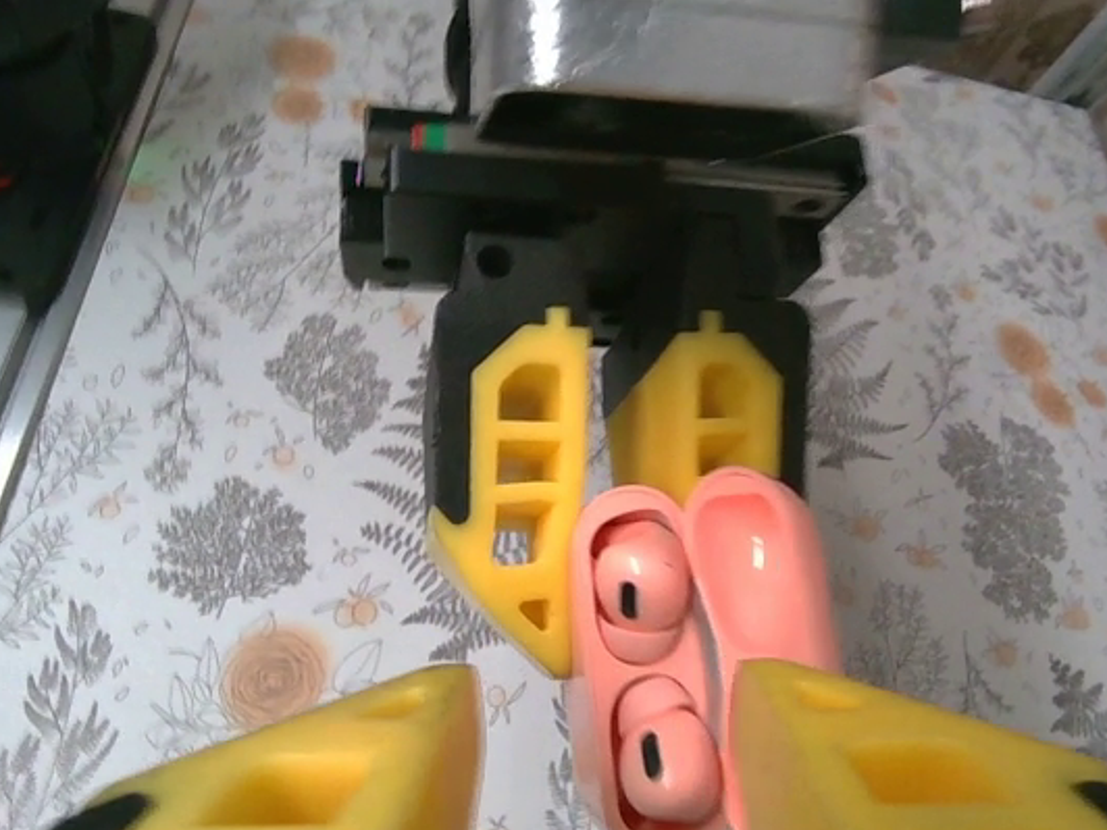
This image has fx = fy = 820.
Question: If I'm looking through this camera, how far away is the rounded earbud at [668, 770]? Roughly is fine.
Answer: 12 centimetres.

